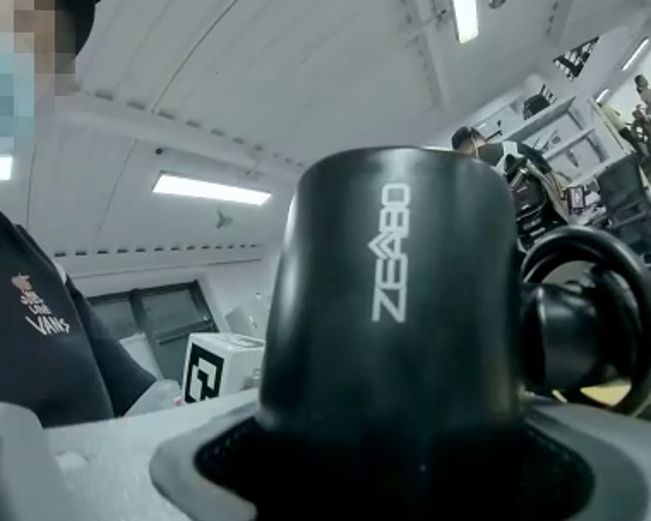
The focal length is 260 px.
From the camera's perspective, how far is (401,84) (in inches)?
101.85

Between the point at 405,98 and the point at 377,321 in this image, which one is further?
the point at 405,98

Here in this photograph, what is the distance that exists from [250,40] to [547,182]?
2081 mm

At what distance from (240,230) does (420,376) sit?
4274mm

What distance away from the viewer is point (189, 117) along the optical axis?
192.8cm

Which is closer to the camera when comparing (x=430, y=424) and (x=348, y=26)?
(x=430, y=424)

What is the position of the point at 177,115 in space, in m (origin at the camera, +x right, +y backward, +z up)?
(-1.208, -1.856, 1.123)

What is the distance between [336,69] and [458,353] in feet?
8.861

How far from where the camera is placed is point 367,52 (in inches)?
79.45

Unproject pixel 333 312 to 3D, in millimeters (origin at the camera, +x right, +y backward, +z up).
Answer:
(2, -88, -18)

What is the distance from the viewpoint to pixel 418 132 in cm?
333.6

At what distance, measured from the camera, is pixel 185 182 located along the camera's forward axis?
2.020 meters

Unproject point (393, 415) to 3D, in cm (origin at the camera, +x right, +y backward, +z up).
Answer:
(2.1, -7.9, -5.4)

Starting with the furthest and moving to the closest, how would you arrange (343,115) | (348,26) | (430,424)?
(343,115)
(348,26)
(430,424)

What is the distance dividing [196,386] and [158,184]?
218.6 centimetres

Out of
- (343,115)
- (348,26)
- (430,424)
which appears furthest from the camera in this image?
(343,115)

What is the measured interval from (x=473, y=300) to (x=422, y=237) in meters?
0.028

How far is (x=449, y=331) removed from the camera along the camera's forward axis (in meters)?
0.078

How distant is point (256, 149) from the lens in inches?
105.13

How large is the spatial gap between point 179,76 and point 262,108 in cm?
82.0

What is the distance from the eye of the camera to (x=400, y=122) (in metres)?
3.283

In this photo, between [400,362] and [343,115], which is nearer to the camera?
[400,362]

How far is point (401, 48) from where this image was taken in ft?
6.821
